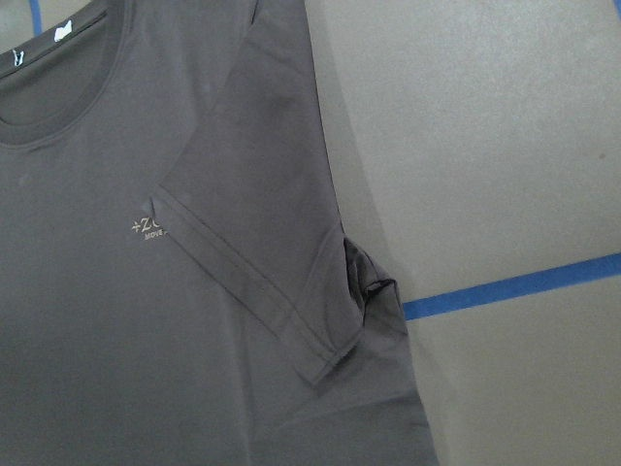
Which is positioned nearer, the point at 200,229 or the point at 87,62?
the point at 200,229

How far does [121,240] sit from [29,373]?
13.0 cm

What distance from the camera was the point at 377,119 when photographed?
0.876 ft

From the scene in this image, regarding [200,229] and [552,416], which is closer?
[552,416]

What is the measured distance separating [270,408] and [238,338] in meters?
0.046

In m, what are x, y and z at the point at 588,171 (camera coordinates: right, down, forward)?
(0.138, -0.030, 0.223)

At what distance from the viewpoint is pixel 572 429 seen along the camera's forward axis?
213mm

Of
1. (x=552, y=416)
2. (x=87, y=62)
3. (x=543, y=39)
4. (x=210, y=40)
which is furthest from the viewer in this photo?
(x=87, y=62)

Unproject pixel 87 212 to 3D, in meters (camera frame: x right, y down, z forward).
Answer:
(-0.170, -0.015, 0.340)

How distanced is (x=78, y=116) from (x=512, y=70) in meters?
0.317

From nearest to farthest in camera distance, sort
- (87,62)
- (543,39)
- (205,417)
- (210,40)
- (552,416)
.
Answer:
(552,416) < (543,39) < (205,417) < (210,40) < (87,62)

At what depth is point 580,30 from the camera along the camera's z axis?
9.15 inches

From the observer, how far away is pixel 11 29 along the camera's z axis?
0.403 meters

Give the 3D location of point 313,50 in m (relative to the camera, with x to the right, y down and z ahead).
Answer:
(0.001, -0.116, 0.289)

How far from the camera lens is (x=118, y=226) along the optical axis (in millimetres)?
327

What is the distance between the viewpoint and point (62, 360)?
33.1cm

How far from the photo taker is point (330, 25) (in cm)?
28.6

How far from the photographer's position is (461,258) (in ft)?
0.788

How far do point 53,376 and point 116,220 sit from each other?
0.411ft

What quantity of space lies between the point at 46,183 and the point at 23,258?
6.3 cm

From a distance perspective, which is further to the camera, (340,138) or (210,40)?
(210,40)

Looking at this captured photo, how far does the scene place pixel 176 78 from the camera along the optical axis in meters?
0.325

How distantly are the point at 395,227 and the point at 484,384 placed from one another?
0.308 ft
